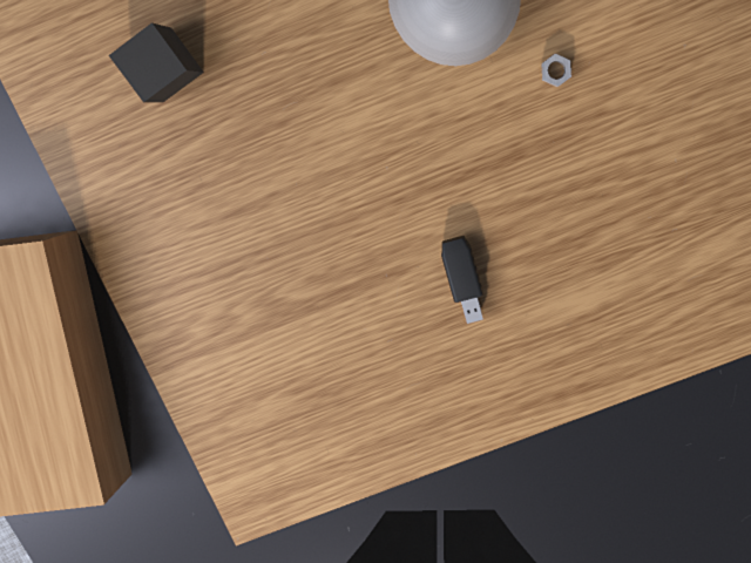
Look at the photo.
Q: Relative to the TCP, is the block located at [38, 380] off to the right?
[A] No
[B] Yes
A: [A] No
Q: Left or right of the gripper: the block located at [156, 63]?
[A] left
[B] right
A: [A] left
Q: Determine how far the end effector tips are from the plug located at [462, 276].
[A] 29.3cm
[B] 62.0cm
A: [A] 29.3cm
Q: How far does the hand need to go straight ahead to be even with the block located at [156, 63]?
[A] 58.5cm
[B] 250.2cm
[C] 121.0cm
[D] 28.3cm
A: [D] 28.3cm
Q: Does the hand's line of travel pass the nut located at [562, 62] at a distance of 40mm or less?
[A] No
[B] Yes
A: [A] No
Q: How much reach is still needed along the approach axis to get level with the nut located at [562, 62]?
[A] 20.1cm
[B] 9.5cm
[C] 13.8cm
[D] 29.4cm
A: [D] 29.4cm
